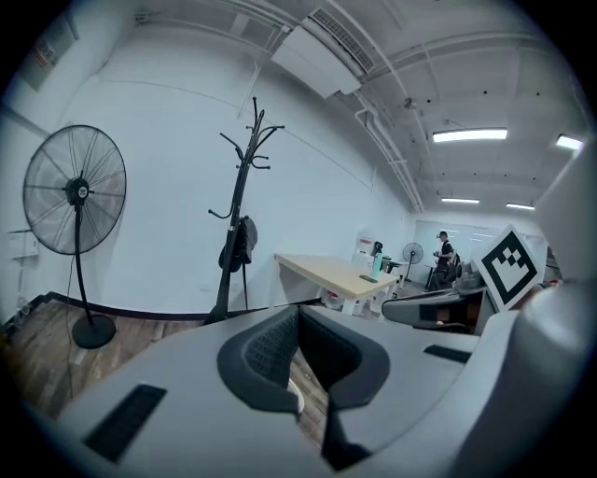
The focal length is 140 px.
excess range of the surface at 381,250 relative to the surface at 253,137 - 2.55 m
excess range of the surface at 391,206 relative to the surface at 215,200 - 2.48 m
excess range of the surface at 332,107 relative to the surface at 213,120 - 0.87 m
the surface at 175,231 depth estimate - 1.04 m
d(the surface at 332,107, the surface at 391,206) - 3.08 m
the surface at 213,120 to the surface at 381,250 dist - 3.98 m
